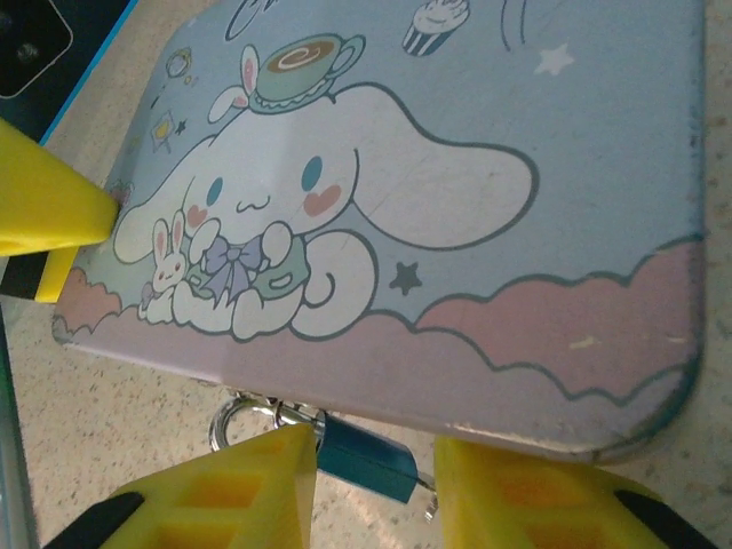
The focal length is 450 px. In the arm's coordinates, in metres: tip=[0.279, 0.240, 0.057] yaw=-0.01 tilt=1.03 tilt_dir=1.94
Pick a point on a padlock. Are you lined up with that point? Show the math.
Padlock: pixel (368, 456)
Going straight down, the gripper lands at: (422, 454)
Gap right in the picture ≈ -0.010 m
Gap up in the picture ≈ -0.001 m
Picture right, in the arm's axes = (cos(yaw), sin(yaw)) = (cos(-0.01), sin(-0.01)) = (1.000, -0.010)
Picture up, in the arm's axes = (-sin(yaw), cos(yaw)) = (0.010, 1.000)
Move = gap right · picture right + gap up · picture up = -0.010 · (1.000, -0.010) + (-0.001) · (0.010, 1.000) = (-0.010, -0.001) m
New position = tip + move = (0.279, 0.240) + (-0.010, -0.001) = (0.269, 0.239) m
Distance to move = √((-0.010)² + (-0.001)²) = 0.010 m
Lined up (within 0.02 m)? 0.010 < 0.02, so yes
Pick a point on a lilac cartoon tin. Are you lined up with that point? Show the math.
Lilac cartoon tin: pixel (458, 172)
Going straight down, the gripper lands at: (422, 454)
Gap right in the picture ≈ 0.033 m
Gap up in the picture ≈ 0.037 m
Picture right, in the arm's axes = (cos(yaw), sin(yaw)) = (cos(-0.01), sin(-0.01)) = (1.000, -0.010)
Picture up, in the arm's axes = (-sin(yaw), cos(yaw)) = (0.010, 1.000)
Move = gap right · picture right + gap up · picture up = 0.033 · (1.000, -0.010) + 0.037 · (0.010, 1.000) = (0.033, 0.037) m
New position = tip + move = (0.279, 0.240) + (0.033, 0.037) = (0.312, 0.277) m
Distance to move = √(0.033² + 0.037²) = 0.050 m
Lined up (within 0.02 m)? 0.050 ≥ 0.02, so no
